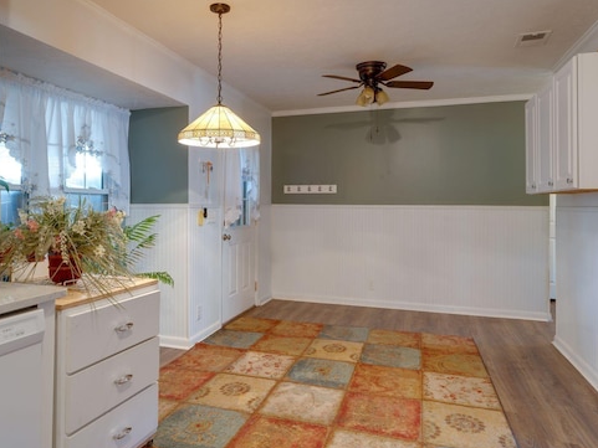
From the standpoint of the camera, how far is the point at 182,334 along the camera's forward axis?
3700 mm

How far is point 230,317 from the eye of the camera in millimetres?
4526

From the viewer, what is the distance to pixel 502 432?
2399mm

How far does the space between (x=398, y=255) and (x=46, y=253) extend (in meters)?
4.14

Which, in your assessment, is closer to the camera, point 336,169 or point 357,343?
point 357,343

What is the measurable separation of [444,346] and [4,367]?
3.43m

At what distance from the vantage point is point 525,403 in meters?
2.76

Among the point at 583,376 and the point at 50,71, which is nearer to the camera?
the point at 50,71

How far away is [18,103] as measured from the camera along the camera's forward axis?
2.60 m

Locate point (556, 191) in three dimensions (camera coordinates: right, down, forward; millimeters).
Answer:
(1808, -229, 3097)

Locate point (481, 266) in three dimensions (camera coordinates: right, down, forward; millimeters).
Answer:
(2067, 479, 4944)

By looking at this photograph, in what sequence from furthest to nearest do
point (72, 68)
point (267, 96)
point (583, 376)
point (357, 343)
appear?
point (267, 96), point (357, 343), point (583, 376), point (72, 68)

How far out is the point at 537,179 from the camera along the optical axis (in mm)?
3410

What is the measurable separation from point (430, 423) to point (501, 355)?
1.50 m

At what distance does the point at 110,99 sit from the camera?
3340mm

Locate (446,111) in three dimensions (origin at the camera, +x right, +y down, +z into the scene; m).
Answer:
(1.70, -1.31, 5.00)

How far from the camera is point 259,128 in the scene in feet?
17.0

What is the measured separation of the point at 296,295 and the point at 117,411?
3.79m

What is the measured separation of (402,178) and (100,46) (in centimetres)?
363

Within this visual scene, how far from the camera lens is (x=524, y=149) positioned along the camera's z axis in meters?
4.84

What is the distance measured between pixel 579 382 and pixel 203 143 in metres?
3.07

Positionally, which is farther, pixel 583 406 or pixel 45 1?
pixel 583 406

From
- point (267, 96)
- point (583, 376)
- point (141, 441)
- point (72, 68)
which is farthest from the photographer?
point (267, 96)
